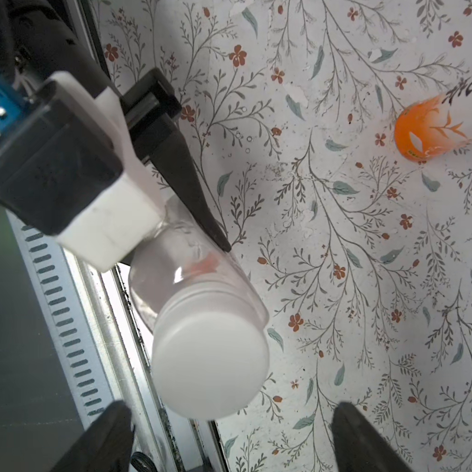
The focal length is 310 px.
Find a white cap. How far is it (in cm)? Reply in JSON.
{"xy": [209, 342], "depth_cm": 9.7}
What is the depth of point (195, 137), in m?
0.330
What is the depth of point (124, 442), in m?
0.086
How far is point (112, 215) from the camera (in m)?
0.095
